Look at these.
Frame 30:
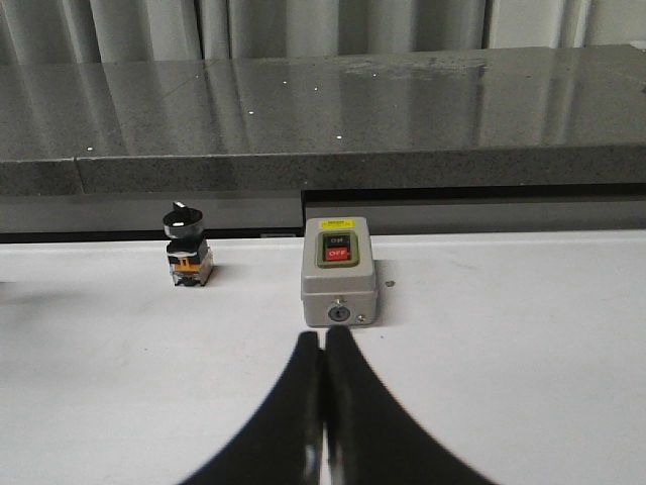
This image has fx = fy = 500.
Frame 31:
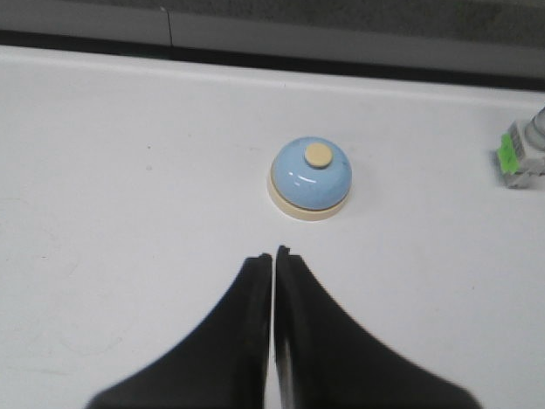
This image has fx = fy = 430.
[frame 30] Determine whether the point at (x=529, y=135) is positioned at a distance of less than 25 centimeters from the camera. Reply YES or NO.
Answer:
NO
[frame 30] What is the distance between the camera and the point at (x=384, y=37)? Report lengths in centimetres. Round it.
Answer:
106 centimeters
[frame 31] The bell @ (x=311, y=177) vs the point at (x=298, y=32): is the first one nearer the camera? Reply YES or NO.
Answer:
YES
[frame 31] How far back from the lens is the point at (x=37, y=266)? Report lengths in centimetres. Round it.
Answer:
29 centimeters
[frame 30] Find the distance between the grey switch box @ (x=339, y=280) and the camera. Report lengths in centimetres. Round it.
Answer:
38 centimeters
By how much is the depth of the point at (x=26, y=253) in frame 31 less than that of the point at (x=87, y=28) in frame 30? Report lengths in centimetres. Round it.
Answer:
74 centimeters
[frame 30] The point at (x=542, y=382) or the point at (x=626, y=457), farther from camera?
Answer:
the point at (x=542, y=382)
